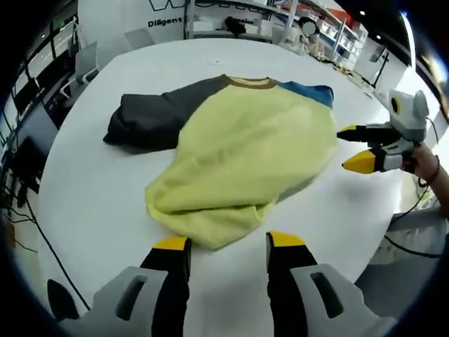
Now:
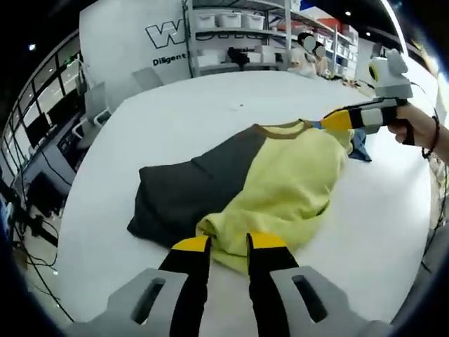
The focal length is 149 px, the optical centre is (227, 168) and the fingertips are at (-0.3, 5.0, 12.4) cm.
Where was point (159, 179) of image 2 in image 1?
[134, 104]
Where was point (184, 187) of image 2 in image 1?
[152, 109]
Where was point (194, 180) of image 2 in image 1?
[160, 107]
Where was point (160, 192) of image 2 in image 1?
[132, 112]
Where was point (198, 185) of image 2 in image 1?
[162, 108]
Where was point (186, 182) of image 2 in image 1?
[154, 106]
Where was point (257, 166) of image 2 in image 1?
[213, 102]
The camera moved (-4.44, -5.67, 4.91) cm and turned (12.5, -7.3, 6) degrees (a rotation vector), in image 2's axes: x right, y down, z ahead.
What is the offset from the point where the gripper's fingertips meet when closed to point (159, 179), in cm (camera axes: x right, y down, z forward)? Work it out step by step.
In image 1: (134, 104)
Lens distortion: too large to triangulate
Estimated depth: about 16.7 cm
Right of the camera: about -8.3 cm
Down from the camera: about 1.4 cm
Offset = (right, down, depth) - fingertips = (-8.3, 1.4, 16.7) - (-0.3, 5.0, 12.4) = (-8.0, -3.6, 4.3) cm
If I closed now, would that point be between the fingertips? no
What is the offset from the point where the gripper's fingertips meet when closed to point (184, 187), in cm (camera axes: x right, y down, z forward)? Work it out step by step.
In image 1: (152, 109)
Lens distortion: too large to triangulate
Estimated depth: about 17.4 cm
Right of the camera: about -5.2 cm
Down from the camera: about 2.4 cm
Offset = (right, down, depth) - fingertips = (-5.2, 2.4, 17.4) - (-0.3, 5.0, 12.4) = (-4.9, -2.6, 5.0) cm
If I closed now, would that point be between the fingertips? no
